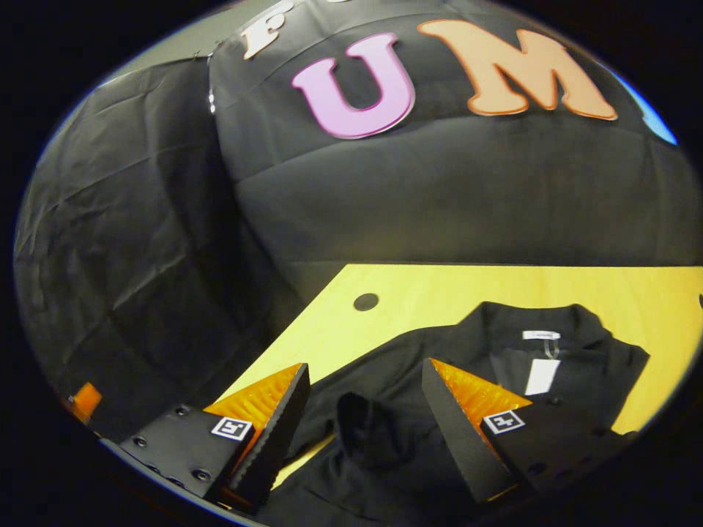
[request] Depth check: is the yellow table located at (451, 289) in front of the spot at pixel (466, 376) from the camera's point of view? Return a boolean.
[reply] false
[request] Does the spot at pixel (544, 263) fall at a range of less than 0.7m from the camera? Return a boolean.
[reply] true
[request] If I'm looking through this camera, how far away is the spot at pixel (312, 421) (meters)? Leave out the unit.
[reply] 0.229
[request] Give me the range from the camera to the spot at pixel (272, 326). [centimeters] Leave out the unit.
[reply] 93.3
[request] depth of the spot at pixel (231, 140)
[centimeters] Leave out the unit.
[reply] 59.4
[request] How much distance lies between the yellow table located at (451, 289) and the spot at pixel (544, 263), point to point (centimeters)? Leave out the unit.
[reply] 24.4
